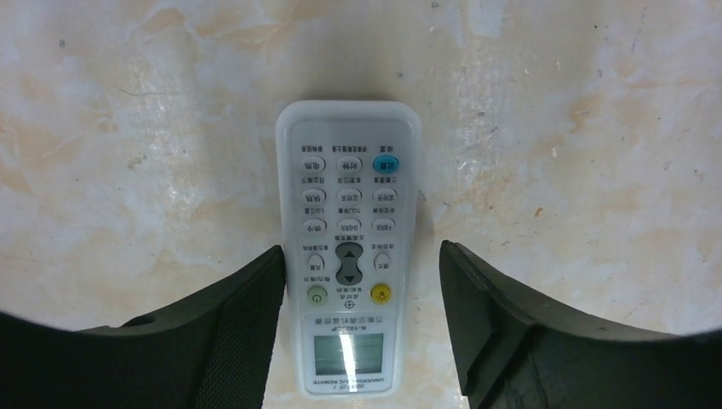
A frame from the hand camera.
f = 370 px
Estimate the real-world distance between the surface at <604, 141> and the small white remote at <349, 247>. I need it in inches. Tell me briefly.
Answer:
About 4.5 inches apart.
What is the depth value of the small white remote at <349, 247> (inches)? Tell me briefly.
Answer:
Looks like 5.3 inches.
What's the depth of the surface at <547, 129> in this frame (inches)? Answer in a sentence.
Answer:
It's 5.9 inches away.
what depth is the surface at <3, 173> at
I need it in inches. Answer in a sentence.
Answer:
I'd say 5.5 inches.
